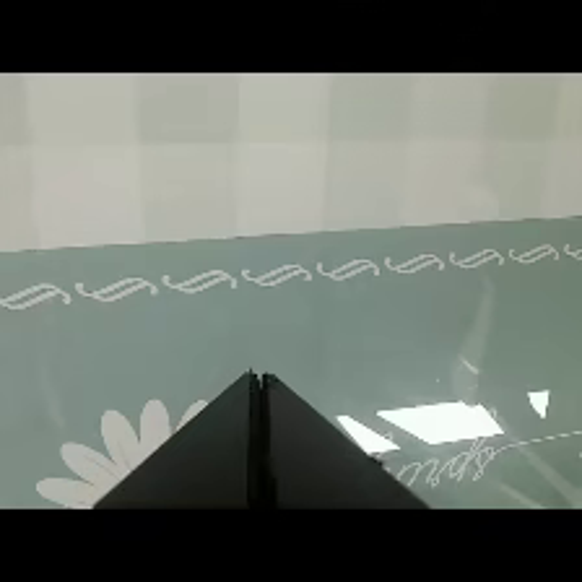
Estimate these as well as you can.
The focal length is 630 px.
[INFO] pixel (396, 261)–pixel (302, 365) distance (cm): 7
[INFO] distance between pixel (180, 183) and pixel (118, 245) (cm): 4
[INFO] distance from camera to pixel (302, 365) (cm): 30
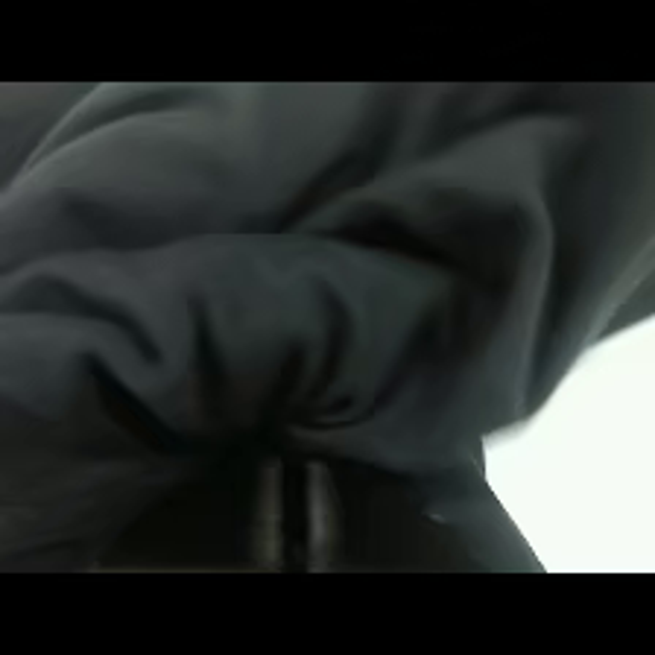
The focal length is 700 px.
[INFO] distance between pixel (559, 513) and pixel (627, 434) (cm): 3
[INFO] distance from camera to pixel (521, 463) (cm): 18
